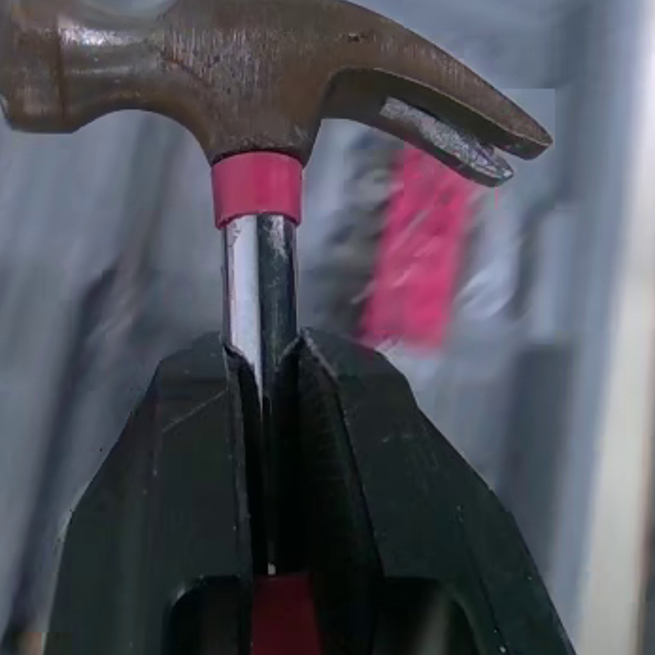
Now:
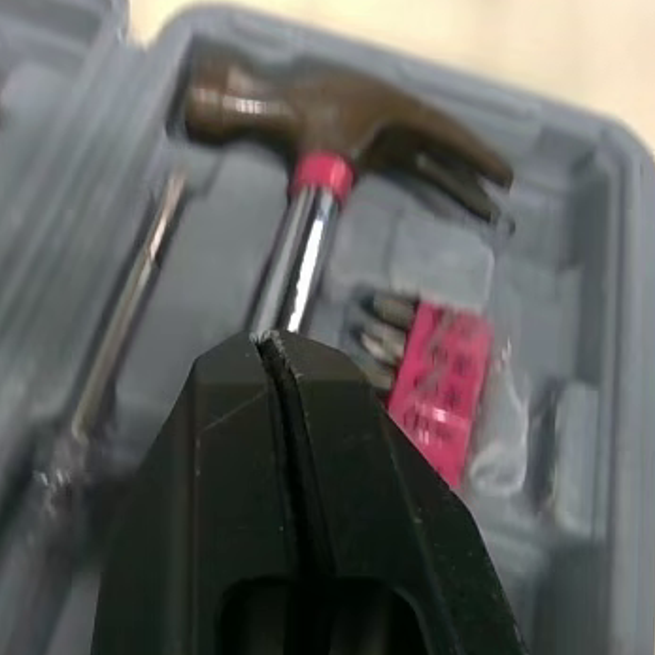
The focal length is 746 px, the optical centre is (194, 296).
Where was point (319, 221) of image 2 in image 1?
hidden
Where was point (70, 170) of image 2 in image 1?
hidden
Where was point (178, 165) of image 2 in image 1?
hidden
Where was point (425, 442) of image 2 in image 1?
[427, 273]
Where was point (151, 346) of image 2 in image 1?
[181, 204]
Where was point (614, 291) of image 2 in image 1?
[595, 115]
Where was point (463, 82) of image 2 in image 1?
out of view
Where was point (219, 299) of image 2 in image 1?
hidden
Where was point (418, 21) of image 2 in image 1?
out of view
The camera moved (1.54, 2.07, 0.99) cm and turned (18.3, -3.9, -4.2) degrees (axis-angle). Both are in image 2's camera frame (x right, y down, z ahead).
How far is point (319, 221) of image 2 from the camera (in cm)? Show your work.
Match in image 1: hidden, so can't triangulate
Depth by eye ≈ 15.8 cm
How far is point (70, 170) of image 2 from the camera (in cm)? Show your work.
Match in image 1: hidden, so can't triangulate
Depth by eye ≈ 15.5 cm
